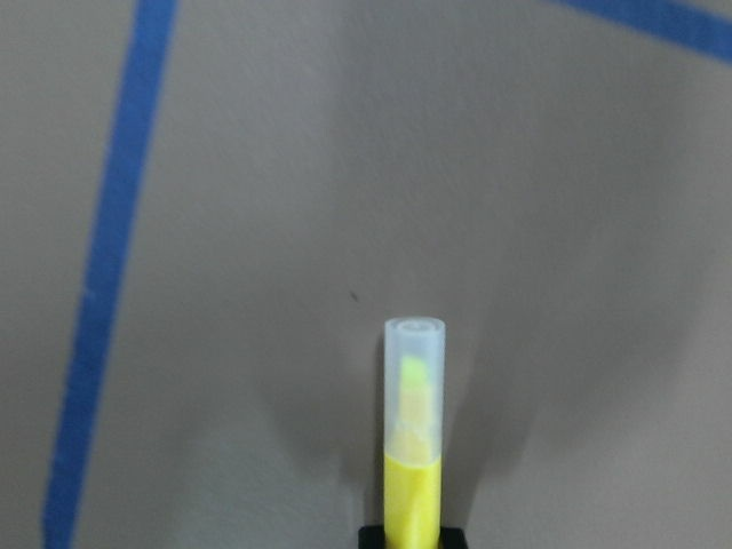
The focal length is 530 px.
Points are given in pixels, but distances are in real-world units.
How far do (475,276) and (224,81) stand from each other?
3.33 inches

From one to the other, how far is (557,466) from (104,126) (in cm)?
16.0

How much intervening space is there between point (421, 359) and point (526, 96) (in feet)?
0.246

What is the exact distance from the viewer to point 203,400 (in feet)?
0.495

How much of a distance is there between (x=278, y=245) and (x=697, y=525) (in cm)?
15.7

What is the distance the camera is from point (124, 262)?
0.143 metres

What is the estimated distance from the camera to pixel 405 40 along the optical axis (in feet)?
0.446

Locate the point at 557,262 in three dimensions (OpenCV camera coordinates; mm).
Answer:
(54, -3, 149)

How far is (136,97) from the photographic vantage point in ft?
0.444

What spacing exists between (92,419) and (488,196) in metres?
0.128

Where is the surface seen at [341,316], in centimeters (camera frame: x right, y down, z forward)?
(-0.7, 1.2, 14.9)

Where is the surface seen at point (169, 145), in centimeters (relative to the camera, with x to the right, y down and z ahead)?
(-5.1, -3.3, 13.8)

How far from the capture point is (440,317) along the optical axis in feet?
0.492

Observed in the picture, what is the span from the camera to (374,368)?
5.97 inches

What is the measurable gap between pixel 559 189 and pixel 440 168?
0.110ft

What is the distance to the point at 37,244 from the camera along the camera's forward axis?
0.141 meters

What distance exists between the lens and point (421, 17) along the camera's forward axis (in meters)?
0.135

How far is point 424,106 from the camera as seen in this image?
0.457 feet
